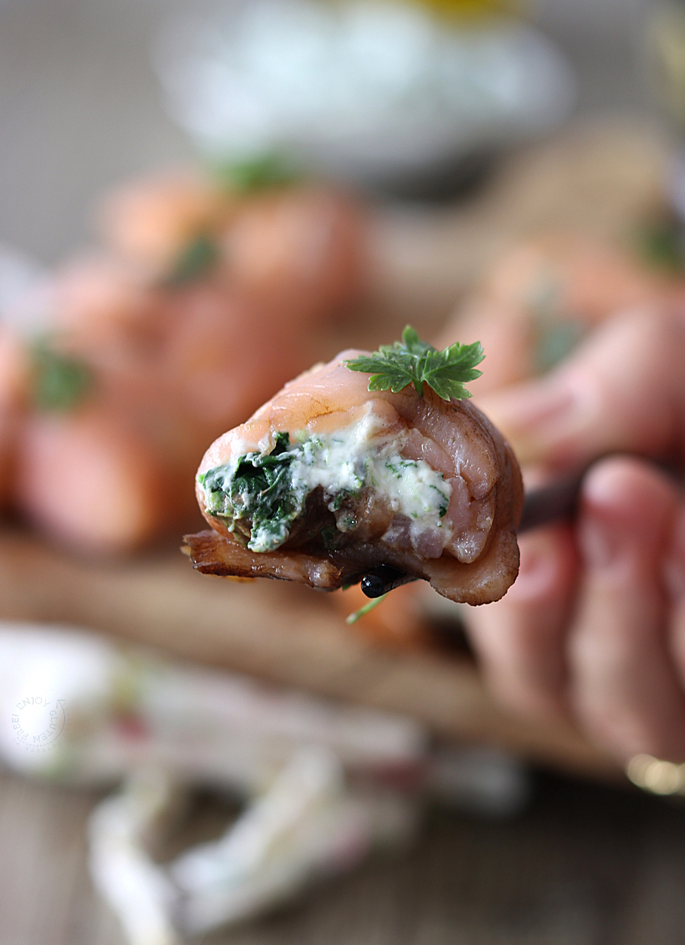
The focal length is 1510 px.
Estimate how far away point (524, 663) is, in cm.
28.0
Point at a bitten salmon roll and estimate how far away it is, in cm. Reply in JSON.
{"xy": [367, 478], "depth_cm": 18.6}
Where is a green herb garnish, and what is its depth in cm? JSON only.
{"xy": [421, 367], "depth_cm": 18.7}
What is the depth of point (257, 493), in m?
0.185
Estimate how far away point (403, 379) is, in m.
0.188
